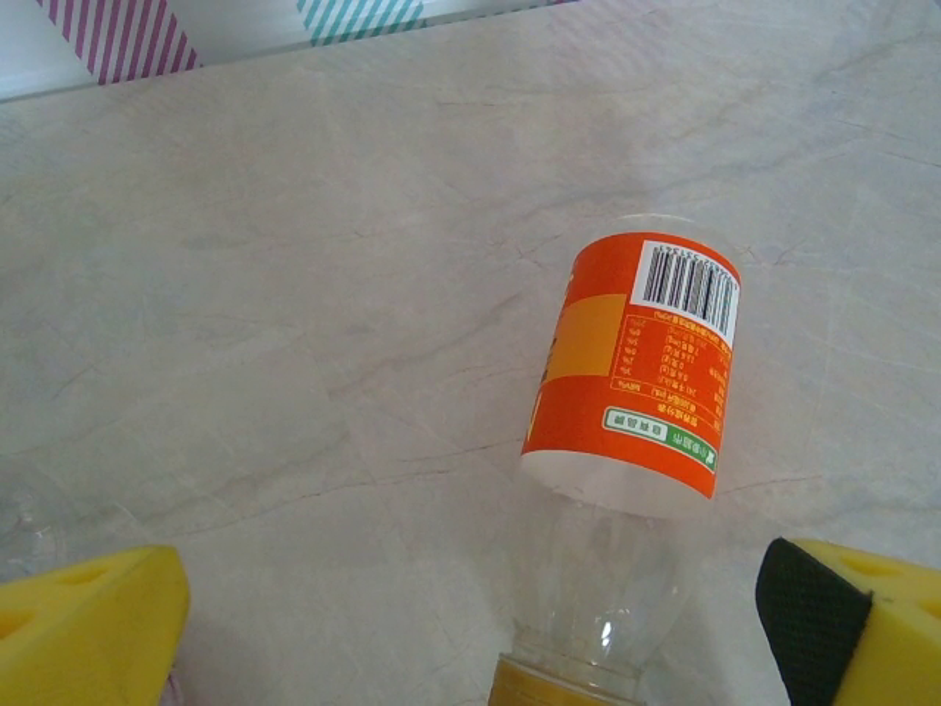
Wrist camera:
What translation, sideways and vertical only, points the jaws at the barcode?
6.4 cm right and 1.5 cm up
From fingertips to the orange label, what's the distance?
8.7 cm
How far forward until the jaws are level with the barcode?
9.7 cm
